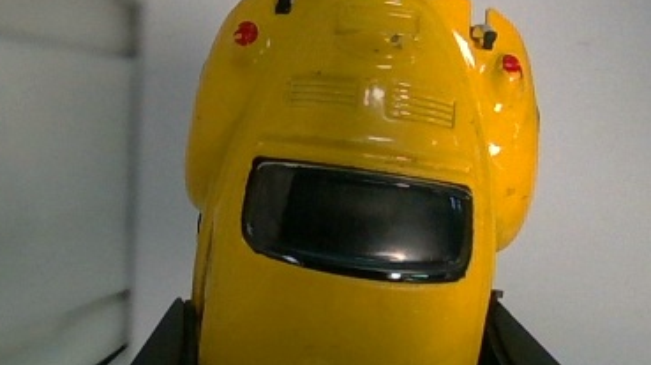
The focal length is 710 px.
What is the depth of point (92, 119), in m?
0.359
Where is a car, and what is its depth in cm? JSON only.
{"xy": [364, 152], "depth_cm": 8.2}
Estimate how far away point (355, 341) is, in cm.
8.0
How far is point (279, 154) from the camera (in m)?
0.084
